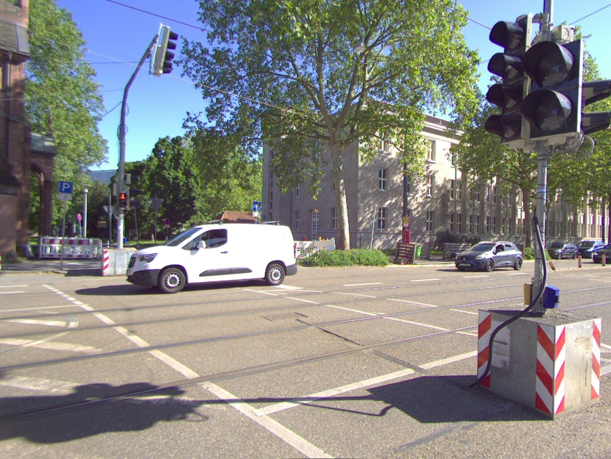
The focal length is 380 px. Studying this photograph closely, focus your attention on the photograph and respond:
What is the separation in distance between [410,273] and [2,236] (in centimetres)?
1722

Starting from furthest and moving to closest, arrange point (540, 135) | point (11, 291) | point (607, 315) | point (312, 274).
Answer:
1. point (312, 274)
2. point (11, 291)
3. point (607, 315)
4. point (540, 135)

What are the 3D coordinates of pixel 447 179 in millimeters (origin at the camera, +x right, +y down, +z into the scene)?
(15120, -5110, 39299)

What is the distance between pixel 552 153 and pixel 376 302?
547cm

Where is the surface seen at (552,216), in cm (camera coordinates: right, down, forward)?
(3479, -173, 5101)

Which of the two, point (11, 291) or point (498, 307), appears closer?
point (498, 307)

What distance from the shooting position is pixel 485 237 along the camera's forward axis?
42693 millimetres

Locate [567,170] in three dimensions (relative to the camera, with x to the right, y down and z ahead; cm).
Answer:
(2155, -468, 2978)

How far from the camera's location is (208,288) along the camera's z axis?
1046 centimetres

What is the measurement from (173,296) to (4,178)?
41.6ft

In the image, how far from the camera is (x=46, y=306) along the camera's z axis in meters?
7.89

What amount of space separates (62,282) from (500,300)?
12894 mm

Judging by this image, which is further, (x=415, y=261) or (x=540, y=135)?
(x=415, y=261)

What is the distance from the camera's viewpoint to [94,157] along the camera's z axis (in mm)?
41596

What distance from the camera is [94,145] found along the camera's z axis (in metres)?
40.5

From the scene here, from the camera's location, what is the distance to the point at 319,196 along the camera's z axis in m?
37.9

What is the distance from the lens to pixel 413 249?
72.7 feet

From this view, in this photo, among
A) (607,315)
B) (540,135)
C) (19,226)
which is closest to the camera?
(540,135)

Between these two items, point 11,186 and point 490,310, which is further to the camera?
point 11,186

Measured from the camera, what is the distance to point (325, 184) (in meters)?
37.2

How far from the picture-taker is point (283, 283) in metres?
11.6

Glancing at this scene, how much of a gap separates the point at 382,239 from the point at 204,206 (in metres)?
48.6

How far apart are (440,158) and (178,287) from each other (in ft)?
114
